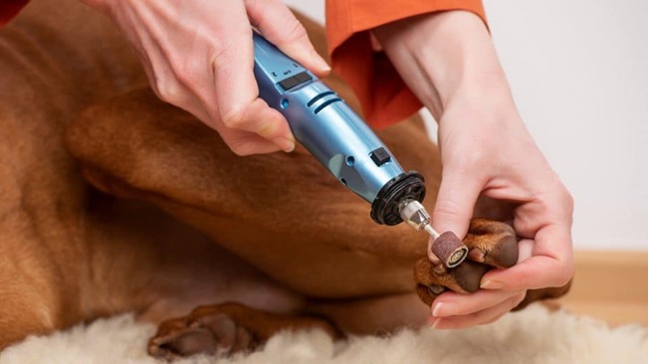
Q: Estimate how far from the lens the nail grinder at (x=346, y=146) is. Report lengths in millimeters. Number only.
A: 780
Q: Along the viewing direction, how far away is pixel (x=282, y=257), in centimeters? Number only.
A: 104.9
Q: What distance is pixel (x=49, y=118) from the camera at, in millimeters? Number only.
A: 1057
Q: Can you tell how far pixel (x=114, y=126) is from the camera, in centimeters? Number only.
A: 100.3
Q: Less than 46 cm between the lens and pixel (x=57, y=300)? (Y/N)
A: N
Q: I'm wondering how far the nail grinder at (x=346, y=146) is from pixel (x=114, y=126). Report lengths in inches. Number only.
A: 10.7
